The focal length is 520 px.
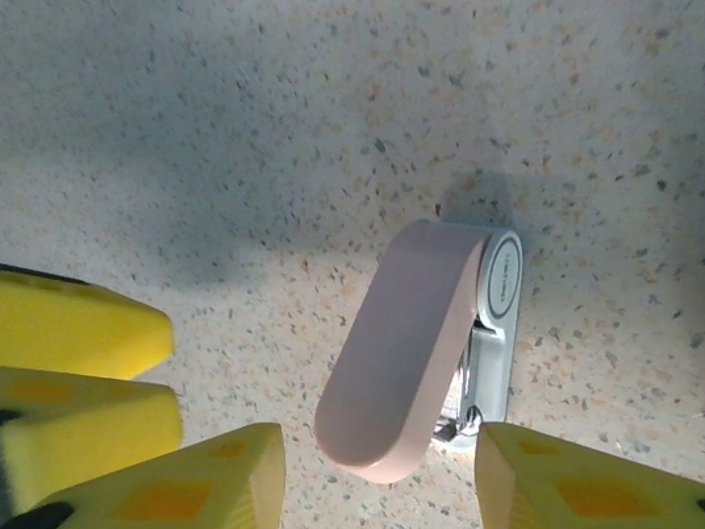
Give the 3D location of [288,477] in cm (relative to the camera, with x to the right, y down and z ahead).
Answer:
(-2.5, 8.2, 20.2)

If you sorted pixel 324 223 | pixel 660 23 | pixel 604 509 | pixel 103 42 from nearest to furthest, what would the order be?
pixel 604 509 → pixel 660 23 → pixel 324 223 → pixel 103 42

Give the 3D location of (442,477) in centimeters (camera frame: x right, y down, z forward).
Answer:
(2.8, 6.6, 16.0)

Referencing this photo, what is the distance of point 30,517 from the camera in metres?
0.06

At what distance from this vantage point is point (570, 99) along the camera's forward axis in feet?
0.43

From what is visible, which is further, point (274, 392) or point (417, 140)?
point (274, 392)

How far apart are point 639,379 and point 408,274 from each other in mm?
63

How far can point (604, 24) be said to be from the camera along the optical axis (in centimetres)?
12.3

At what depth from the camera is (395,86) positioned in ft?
0.53

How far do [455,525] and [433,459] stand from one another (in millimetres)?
21

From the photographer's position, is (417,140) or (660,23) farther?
(417,140)

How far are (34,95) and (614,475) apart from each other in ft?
1.17

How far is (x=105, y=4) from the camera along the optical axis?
0.26m

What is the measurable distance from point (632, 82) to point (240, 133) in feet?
0.46

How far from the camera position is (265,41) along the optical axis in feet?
0.64

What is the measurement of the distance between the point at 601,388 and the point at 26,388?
5.13 inches

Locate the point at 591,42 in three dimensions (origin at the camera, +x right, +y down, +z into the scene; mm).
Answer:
(60, -56, 125)

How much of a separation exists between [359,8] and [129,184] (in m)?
0.15

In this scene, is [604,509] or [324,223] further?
[324,223]

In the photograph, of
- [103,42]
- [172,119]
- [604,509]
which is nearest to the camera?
[604,509]

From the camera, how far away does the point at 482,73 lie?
5.65 inches

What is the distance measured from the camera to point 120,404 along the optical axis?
0.348 ft

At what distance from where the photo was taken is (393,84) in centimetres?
16.1
